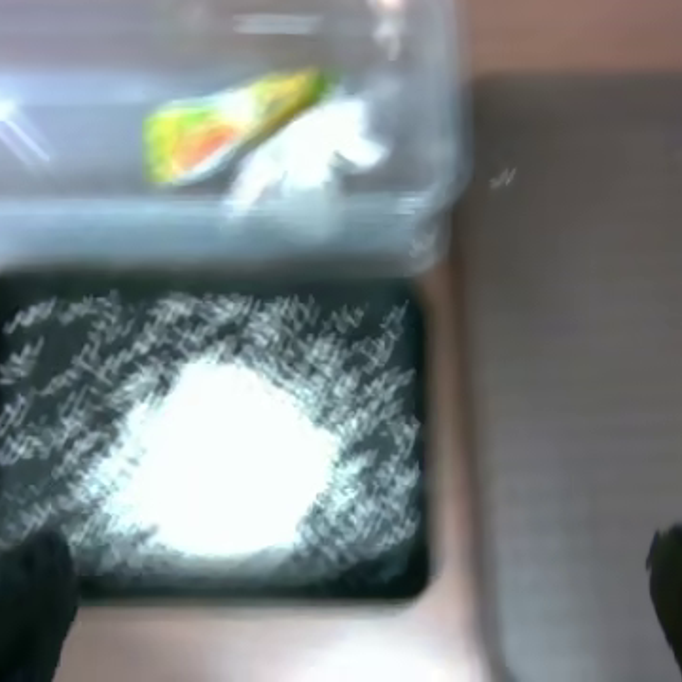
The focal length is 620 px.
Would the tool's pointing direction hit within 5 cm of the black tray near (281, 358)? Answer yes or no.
No
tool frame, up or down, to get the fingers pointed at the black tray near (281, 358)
Down
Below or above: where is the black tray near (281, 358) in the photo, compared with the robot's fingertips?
Above
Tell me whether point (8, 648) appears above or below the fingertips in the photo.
Below
